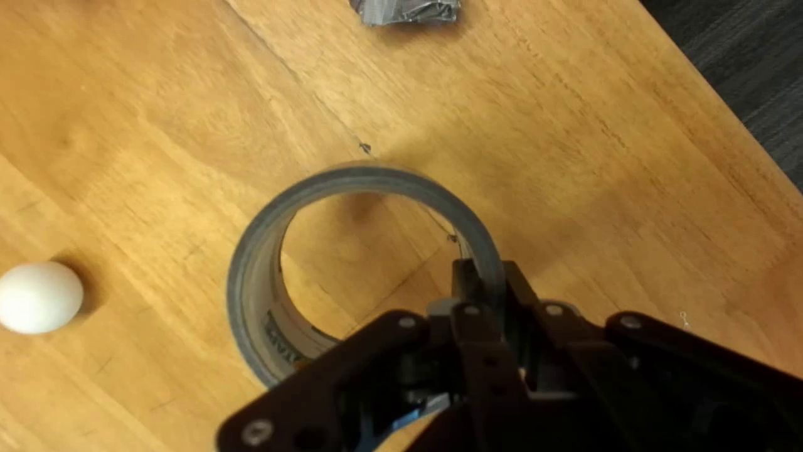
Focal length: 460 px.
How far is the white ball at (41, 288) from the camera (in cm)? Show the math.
Actual size ≈ 3.9 cm
Edges: (41, 262), (41, 333)
Apparent size = 333 - 262 = 71 px
Distance from the camera = focal length × actual size / apparent size = 460 × 3.9 / 71 = 25.3 cm
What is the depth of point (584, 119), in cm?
23.5
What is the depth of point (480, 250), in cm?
15.1
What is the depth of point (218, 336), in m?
0.28
